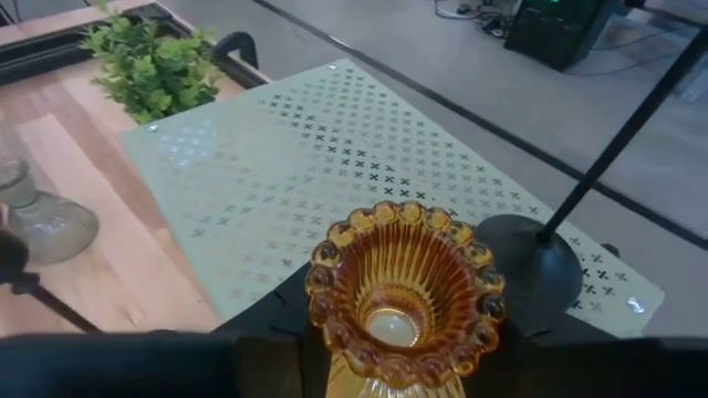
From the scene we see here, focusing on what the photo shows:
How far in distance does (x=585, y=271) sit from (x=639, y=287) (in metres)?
0.03

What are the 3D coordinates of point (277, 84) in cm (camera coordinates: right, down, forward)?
(-6.9, -10.4, 32.1)

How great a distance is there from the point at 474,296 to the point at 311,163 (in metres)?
0.21

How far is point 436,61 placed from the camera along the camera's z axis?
228.9cm

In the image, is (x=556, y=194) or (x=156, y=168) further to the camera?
(x=556, y=194)

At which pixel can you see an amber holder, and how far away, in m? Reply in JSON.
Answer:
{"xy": [404, 292], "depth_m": 0.084}

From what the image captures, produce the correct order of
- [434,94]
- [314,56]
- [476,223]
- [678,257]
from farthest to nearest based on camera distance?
[314,56]
[434,94]
[678,257]
[476,223]

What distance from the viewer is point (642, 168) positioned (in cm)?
175.5

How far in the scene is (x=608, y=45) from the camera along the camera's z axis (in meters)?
2.57

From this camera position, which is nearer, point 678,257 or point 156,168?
point 156,168

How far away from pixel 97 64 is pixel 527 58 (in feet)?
8.28

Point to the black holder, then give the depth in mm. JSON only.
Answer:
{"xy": [537, 262], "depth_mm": 197}

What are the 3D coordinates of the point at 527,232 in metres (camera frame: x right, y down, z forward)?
(0.100, 0.019, 0.206)

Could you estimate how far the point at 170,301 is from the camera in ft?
1.07

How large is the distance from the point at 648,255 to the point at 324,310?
1.81m

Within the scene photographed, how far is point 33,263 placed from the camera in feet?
1.11

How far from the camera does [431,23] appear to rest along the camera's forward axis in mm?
2620

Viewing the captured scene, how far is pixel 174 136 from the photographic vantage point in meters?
0.27

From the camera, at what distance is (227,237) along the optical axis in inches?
8.58
